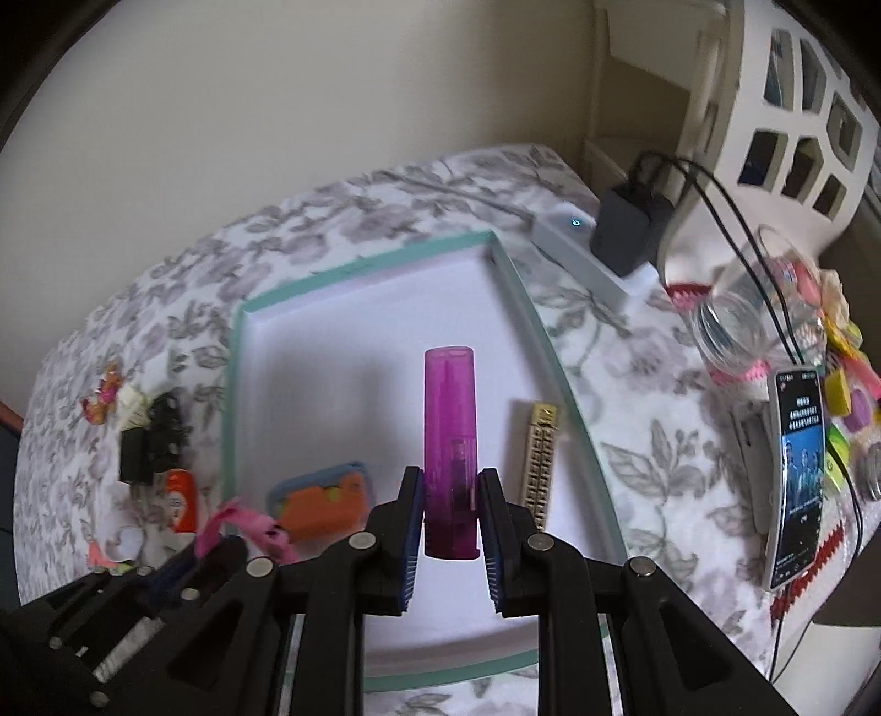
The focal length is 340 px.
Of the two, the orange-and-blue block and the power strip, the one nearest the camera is the orange-and-blue block.
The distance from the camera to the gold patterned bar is 0.181 meters.
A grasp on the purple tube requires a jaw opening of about 0.019 meters.
